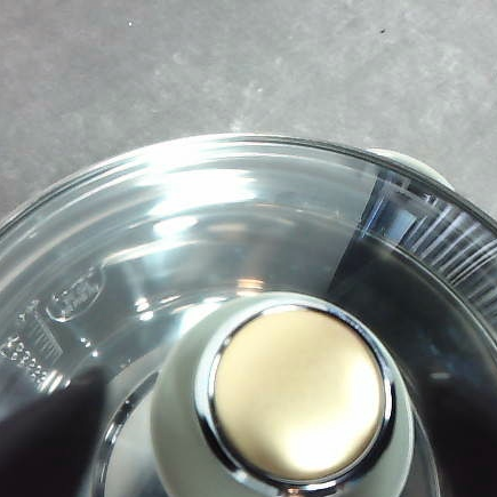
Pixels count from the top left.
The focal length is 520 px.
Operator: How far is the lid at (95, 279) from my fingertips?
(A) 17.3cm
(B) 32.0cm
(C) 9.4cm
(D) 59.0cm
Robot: C
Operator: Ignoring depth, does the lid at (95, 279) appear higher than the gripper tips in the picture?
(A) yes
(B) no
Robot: A
